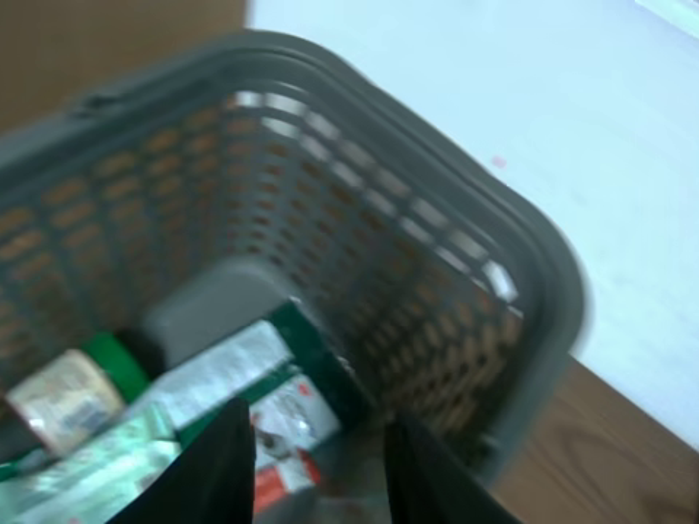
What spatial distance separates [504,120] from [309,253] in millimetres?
238

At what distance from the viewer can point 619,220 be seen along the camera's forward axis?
47.1 centimetres

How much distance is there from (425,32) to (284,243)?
255 millimetres

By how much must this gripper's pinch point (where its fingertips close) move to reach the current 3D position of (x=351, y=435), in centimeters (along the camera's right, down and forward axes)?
(0.8, 13.1, 35.4)

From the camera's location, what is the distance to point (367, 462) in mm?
372

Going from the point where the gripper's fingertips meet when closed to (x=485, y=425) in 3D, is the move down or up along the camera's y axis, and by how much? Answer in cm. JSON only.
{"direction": "down", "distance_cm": 4.6}

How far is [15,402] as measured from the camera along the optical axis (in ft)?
1.091

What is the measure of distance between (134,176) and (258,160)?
117 millimetres

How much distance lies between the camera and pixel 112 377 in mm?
366

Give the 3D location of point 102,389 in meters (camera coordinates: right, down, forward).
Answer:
(-0.193, 0.099, 0.357)

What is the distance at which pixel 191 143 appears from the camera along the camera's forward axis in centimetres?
34.7

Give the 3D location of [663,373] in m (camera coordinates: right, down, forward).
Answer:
(0.353, 0.126, 0.548)

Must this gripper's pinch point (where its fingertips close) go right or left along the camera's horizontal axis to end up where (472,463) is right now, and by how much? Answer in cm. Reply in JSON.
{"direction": "right", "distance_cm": 6.2}

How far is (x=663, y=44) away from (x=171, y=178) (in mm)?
389

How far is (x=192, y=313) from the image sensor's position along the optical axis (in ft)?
1.550

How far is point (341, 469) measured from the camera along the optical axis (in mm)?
413

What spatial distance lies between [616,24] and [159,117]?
35.5 centimetres

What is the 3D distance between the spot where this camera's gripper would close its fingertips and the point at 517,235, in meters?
0.252

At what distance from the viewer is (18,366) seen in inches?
13.56

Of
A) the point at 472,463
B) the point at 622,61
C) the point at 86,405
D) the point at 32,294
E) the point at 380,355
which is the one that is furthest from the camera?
the point at 380,355

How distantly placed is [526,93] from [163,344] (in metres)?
0.421

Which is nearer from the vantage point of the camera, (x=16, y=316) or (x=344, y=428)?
(x=16, y=316)

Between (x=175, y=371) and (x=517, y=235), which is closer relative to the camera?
(x=517, y=235)

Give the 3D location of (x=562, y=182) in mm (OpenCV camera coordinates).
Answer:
(213, -79, 483)

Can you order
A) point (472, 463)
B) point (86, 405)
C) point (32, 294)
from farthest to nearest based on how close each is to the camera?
1. point (86, 405)
2. point (32, 294)
3. point (472, 463)

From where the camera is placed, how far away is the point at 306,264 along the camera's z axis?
477 mm

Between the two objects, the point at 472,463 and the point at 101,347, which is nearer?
the point at 472,463
